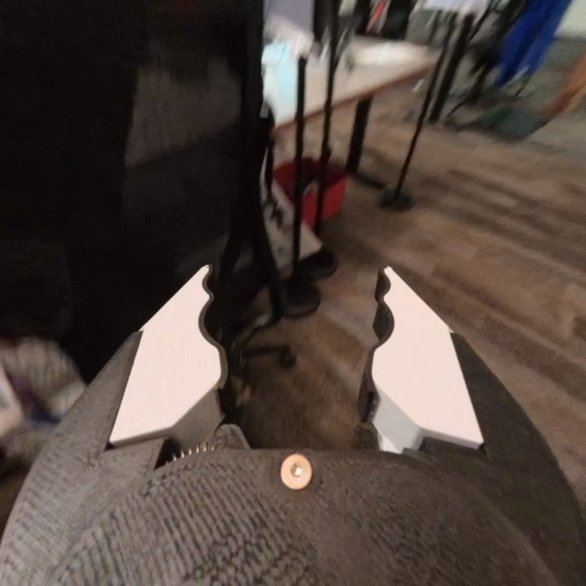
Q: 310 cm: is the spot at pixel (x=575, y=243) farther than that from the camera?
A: No.
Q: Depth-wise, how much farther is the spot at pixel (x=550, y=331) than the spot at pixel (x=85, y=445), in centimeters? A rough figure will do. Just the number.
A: 109
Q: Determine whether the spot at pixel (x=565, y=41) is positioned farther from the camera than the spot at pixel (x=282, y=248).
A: Yes.
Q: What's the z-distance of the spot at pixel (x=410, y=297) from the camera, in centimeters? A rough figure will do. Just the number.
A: 10
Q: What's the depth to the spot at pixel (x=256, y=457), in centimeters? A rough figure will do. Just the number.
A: 5
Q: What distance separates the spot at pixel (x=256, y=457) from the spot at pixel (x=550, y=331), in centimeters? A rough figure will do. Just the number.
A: 159
